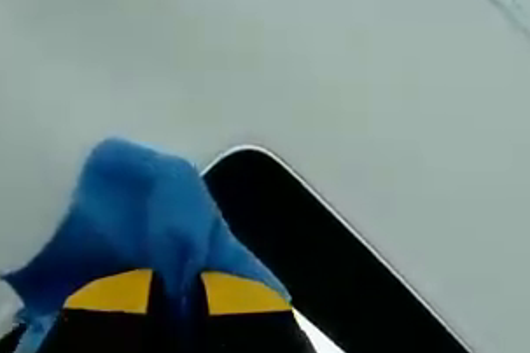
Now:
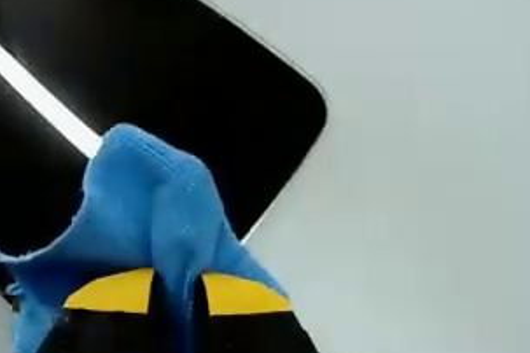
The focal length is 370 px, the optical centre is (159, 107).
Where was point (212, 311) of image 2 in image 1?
on the gripper
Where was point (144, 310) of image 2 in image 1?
on the gripper
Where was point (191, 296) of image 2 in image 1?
on the gripper
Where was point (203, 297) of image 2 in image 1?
on the gripper
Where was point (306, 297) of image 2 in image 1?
out of view
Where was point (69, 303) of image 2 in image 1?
on the gripper
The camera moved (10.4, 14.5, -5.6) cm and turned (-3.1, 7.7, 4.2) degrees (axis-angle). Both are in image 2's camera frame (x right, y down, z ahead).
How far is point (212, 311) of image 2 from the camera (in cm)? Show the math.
Match in image 1: it moves with the camera, so can't triangulate
Depth ~ 8.4 cm
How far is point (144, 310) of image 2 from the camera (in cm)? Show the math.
Match in image 1: it moves with the camera, so can't triangulate
Depth ~ 8.2 cm
